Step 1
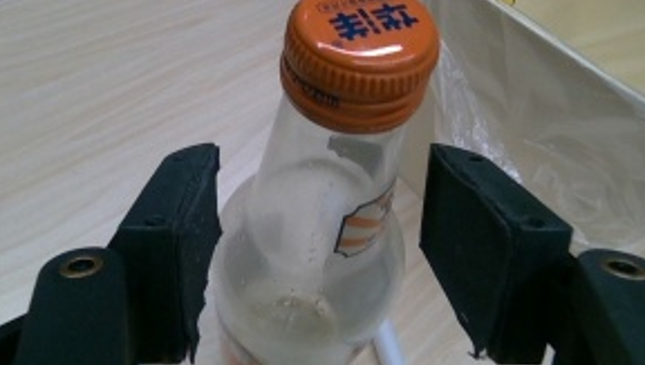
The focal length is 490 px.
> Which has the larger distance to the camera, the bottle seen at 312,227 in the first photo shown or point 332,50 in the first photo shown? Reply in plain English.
Of the bottle seen at 312,227 in the first photo shown and point 332,50 in the first photo shown, the camera is farther from the bottle seen at 312,227 in the first photo shown.
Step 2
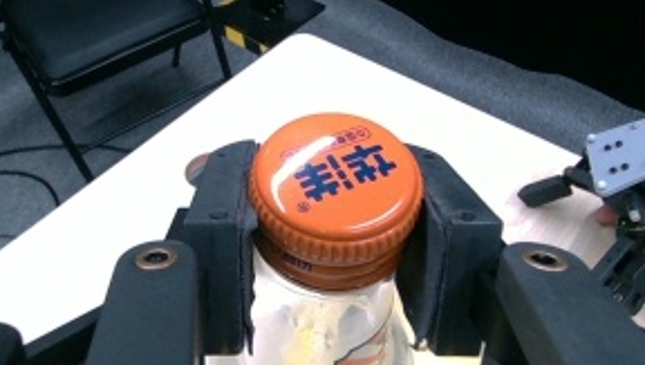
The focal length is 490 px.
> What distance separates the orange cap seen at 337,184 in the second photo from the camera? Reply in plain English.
The image puts the orange cap seen at 337,184 in the second photo at a depth of 8.4 centimeters.
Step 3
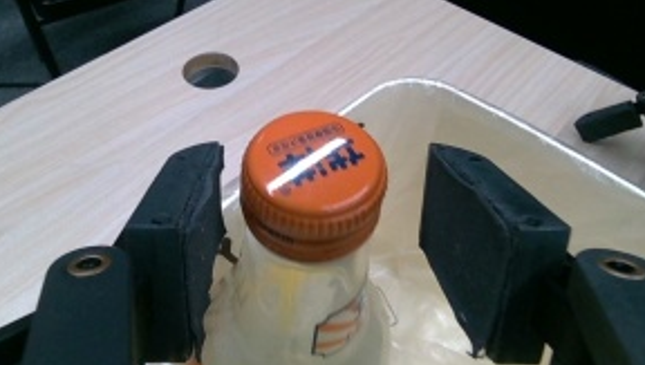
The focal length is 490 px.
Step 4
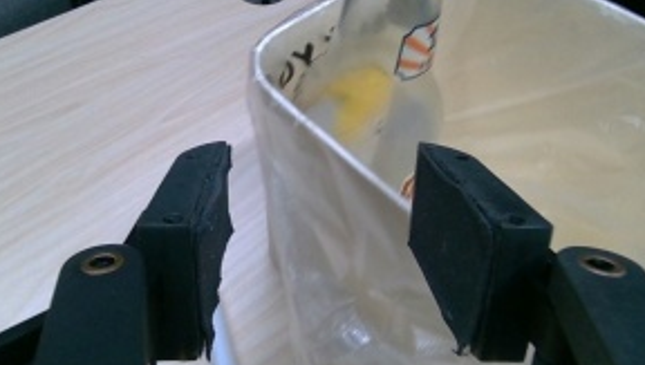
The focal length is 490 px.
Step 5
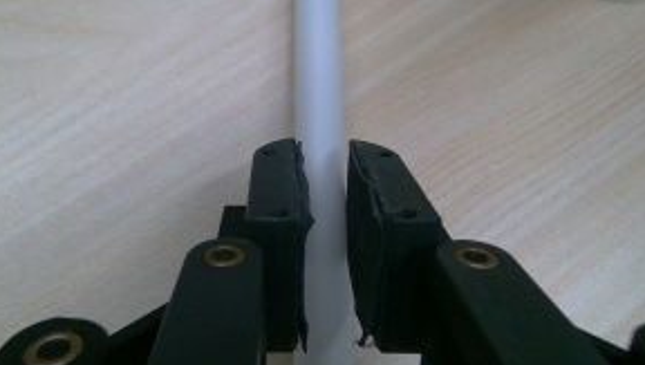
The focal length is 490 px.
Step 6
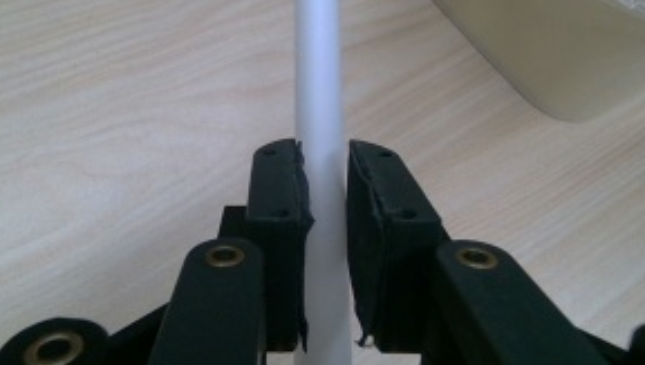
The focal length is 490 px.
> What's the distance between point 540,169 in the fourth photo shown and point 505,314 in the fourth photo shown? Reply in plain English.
The distance separating point 540,169 in the fourth photo shown and point 505,314 in the fourth photo shown is roughly 23.0 centimeters.
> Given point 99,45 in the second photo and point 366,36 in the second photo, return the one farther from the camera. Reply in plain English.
As for point 99,45 in the second photo and point 366,36 in the second photo, the farther away is point 366,36 in the second photo.
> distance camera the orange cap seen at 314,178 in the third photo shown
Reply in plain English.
In camera coordinates, the orange cap seen at 314,178 in the third photo shown has a depth of 8.8 centimeters.
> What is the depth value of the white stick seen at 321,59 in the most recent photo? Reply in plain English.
The white stick seen at 321,59 in the most recent photo appears at a camera distance of 11.9 centimeters.
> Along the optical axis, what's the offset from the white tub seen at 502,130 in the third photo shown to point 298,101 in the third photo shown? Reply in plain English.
The extra depth of point 298,101 in the third photo shown over the white tub seen at 502,130 in the third photo shown is 20.2 centimeters.
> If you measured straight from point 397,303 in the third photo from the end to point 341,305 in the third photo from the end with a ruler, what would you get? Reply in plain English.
The vector from point 397,303 in the third photo from the end to point 341,305 in the third photo from the end has a length of 2.2 centimeters.
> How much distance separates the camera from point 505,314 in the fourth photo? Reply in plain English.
The camera's distance to point 505,314 in the fourth photo comes out to 8.0 centimeters.
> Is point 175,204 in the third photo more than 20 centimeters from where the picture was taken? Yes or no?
No.
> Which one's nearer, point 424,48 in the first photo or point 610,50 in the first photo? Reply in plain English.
Of point 424,48 in the first photo and point 610,50 in the first photo, the shallower in depth is point 424,48 in the first photo.
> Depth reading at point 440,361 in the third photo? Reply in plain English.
The camera is separated from point 440,361 in the third photo by 28.0 centimeters.
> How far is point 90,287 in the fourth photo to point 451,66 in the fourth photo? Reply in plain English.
Point 90,287 in the fourth photo and point 451,66 in the fourth photo are 26.9 centimeters apart.
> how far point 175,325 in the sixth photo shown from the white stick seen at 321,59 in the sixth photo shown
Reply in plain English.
A straight line from point 175,325 in the sixth photo shown to the white stick seen at 321,59 in the sixth photo shown would be 7.8 centimeters long.
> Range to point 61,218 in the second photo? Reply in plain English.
Along the camera's viewing axis, point 61,218 in the second photo is 46.5 centimeters out.
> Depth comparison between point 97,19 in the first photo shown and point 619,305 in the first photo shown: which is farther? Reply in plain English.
Of point 97,19 in the first photo shown and point 619,305 in the first photo shown, the camera is farther from point 97,19 in the first photo shown.
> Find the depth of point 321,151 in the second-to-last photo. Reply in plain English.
The estimated depth of point 321,151 in the second-to-last photo from the camera is 9.9 centimeters.
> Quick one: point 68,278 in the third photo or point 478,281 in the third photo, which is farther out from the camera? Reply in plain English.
Ranking point 478,281 in the third photo and point 68,278 in the third photo by depth, the farther comes out as point 478,281 in the third photo.
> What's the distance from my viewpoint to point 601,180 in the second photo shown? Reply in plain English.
The depth of point 601,180 in the second photo shown is 34.5 centimeters.
